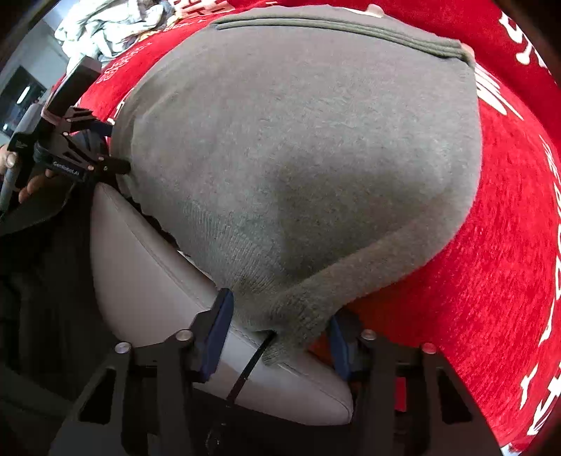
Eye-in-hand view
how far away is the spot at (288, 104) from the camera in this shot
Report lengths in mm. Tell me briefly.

The z-distance from the camera to the spot at (288, 104) is 116 millimetres.

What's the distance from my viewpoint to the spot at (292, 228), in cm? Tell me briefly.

The estimated depth of the spot at (292, 228) from the camera is 11.7 centimetres.

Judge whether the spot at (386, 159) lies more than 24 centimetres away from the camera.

nope

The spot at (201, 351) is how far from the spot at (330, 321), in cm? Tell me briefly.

The Euclidean distance from the spot at (330, 321) to the spot at (201, 351) measures 5.9 centimetres.

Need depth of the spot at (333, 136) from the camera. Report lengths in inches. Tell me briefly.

The distance from the camera to the spot at (333, 136) is 4.2 inches.

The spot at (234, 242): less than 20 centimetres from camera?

yep

